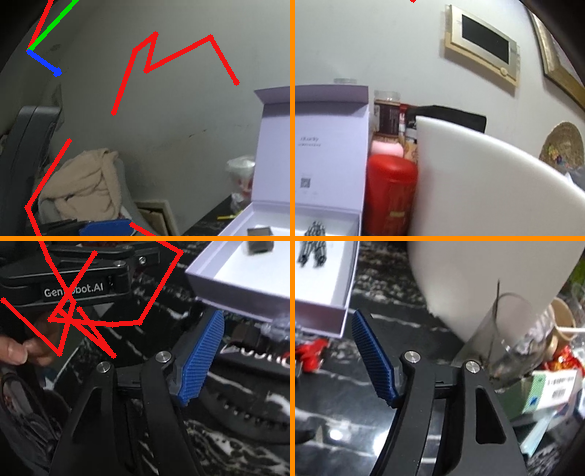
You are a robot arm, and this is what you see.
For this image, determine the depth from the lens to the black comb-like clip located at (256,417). Around 18.7 cm
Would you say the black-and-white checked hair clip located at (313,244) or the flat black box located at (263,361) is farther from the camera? The black-and-white checked hair clip
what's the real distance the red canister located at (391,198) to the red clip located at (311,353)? Around 28.8 cm
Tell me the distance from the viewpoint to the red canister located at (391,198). Around 35.7 cm
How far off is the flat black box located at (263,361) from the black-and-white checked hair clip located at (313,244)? Around 22.6 cm
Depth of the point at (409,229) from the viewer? Around 39.3 cm
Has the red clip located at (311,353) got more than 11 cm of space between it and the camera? Yes
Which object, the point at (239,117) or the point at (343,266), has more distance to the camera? The point at (239,117)
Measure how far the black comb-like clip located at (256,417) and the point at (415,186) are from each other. Around 42.1 cm
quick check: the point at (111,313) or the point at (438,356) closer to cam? The point at (438,356)
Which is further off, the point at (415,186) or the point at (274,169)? The point at (274,169)
